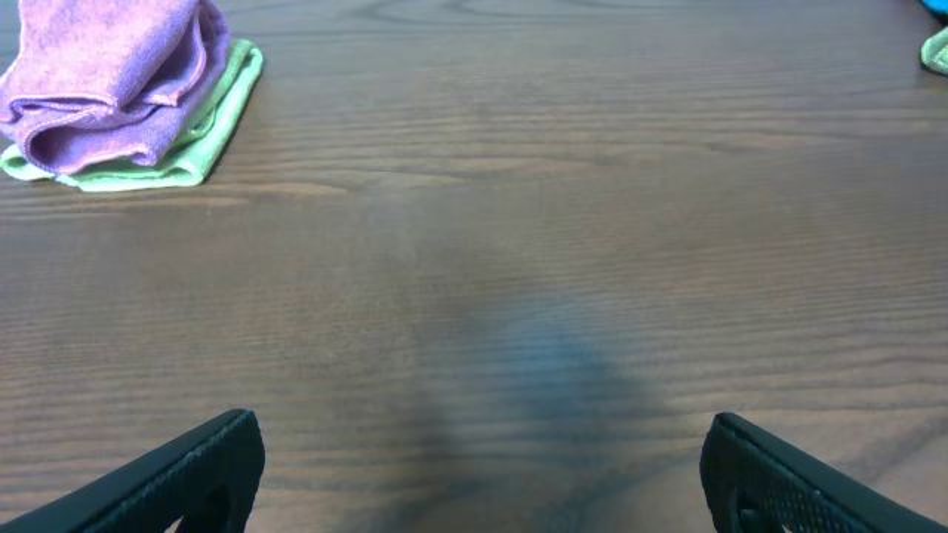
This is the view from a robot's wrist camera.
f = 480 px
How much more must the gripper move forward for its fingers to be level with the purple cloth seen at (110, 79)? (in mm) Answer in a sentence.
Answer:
The along-axis distance from the fingertips to the purple cloth seen at (110, 79) works out to 205 millimetres.
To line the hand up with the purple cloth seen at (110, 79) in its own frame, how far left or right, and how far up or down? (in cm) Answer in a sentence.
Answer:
The alignment correction needed for the purple cloth seen at (110, 79) in gripper coordinates is 19.9 centimetres to the left and 5.0 centimetres up.
